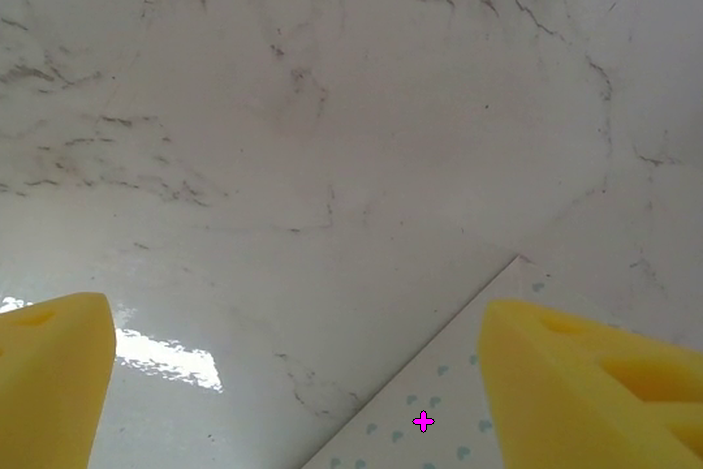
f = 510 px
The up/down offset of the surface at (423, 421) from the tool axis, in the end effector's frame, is 2.4 inches down.
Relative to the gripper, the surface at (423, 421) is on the right.
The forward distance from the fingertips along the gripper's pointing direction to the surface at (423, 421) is 0.9 inches.
